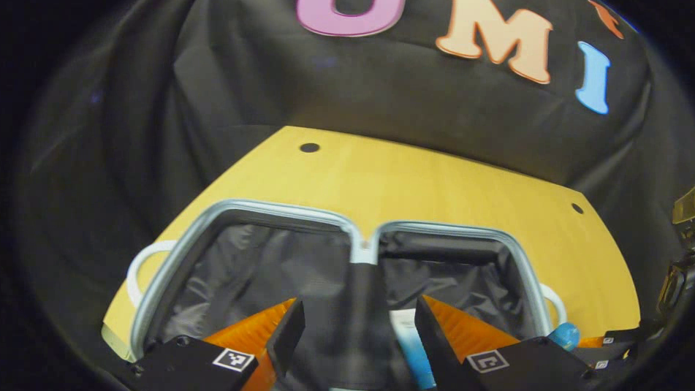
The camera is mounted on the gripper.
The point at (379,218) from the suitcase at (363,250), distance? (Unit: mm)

Approximately 133 mm.

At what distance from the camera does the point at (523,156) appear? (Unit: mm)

Approximately 541 mm.

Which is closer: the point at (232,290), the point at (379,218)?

The point at (232,290).

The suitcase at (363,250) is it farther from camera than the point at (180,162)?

No.

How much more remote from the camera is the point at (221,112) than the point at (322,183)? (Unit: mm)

Approximately 199 mm.

